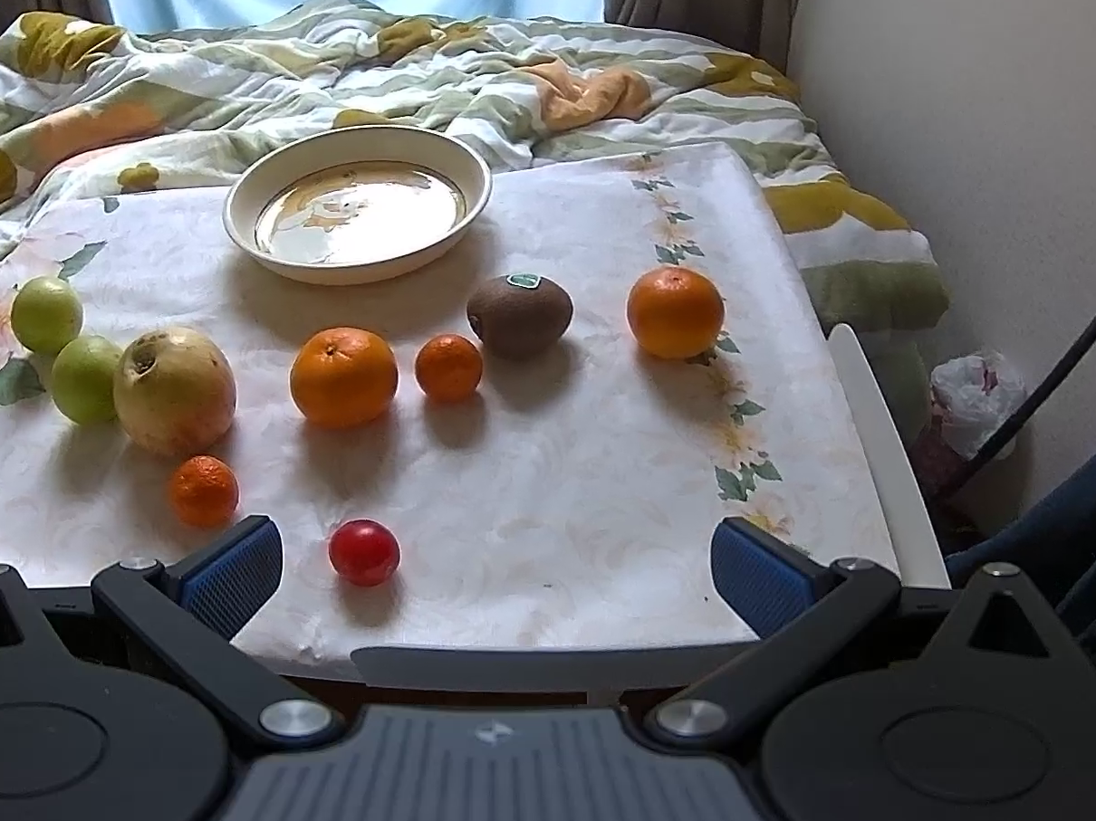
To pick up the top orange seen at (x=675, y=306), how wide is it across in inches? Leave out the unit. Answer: 2.2
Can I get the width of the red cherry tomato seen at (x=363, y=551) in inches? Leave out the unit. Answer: 1.2
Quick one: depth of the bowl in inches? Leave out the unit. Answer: 19.8
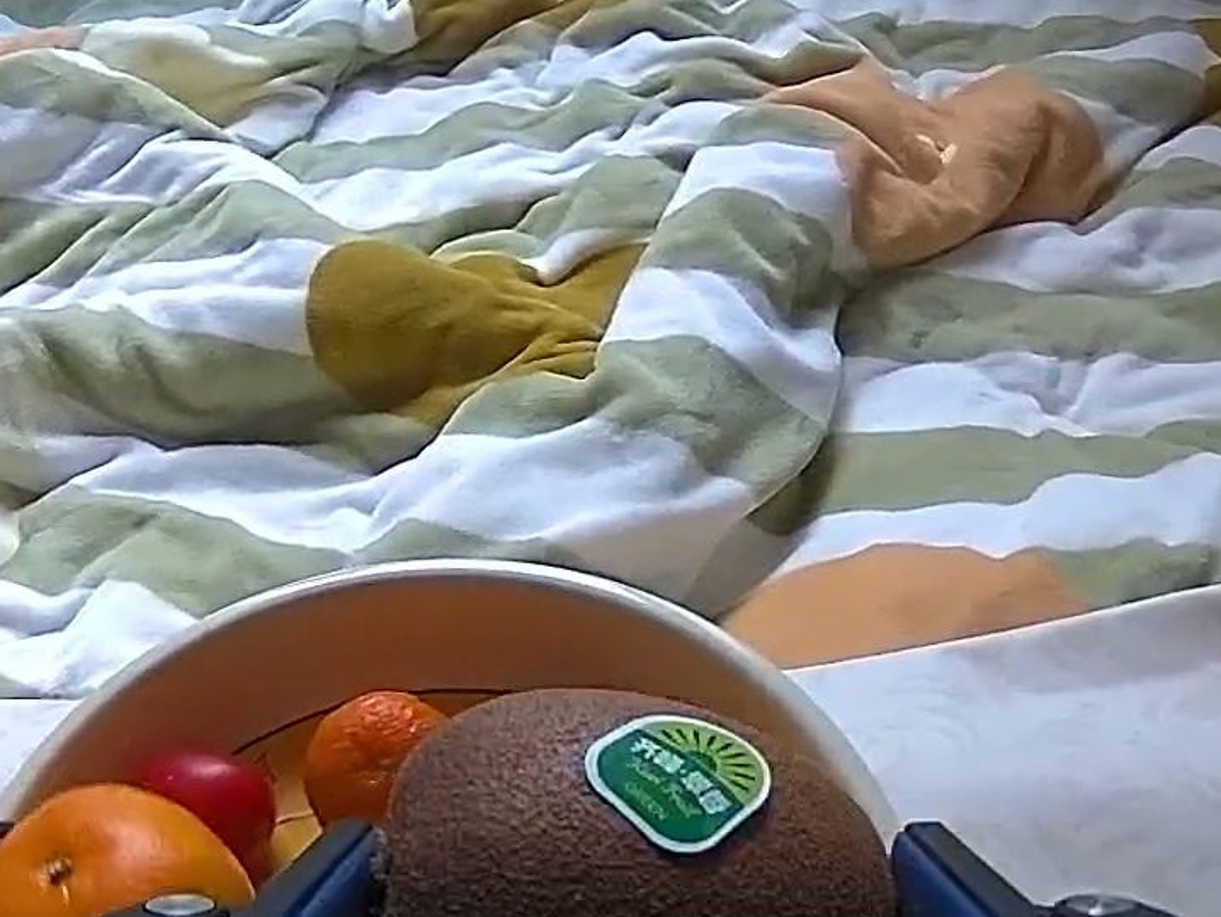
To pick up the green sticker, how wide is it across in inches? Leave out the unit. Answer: 0.6
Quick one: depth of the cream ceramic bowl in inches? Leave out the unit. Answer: 11.3
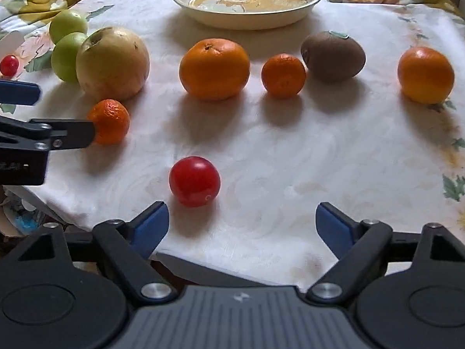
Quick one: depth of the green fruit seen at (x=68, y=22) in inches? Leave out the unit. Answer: 11.6
